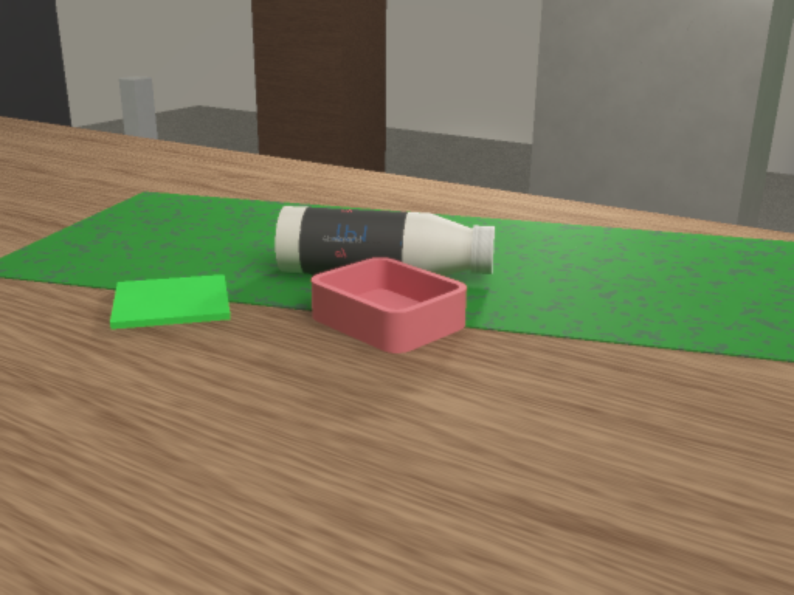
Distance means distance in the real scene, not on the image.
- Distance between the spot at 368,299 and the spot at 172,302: 11 cm
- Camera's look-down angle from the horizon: 21°
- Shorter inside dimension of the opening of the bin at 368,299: 5 cm
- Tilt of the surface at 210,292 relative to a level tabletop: 0°
